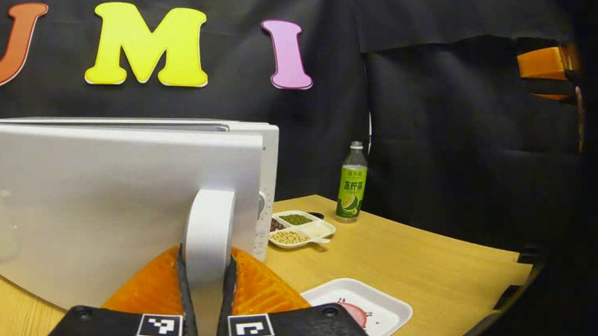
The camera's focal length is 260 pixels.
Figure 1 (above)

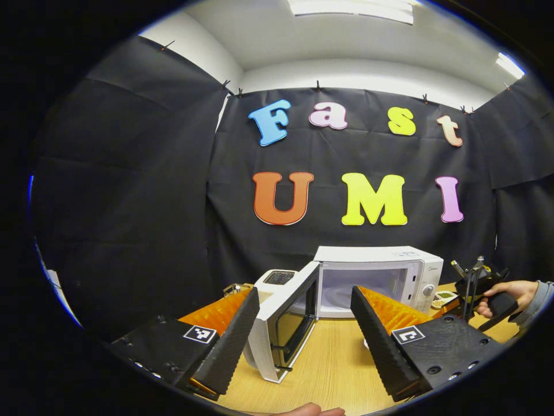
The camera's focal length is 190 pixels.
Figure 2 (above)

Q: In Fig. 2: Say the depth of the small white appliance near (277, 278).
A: Approx. 52 cm.
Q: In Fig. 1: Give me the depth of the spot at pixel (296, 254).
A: Approx. 44 cm.
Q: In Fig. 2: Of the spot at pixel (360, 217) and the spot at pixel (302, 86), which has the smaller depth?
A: The spot at pixel (360, 217).
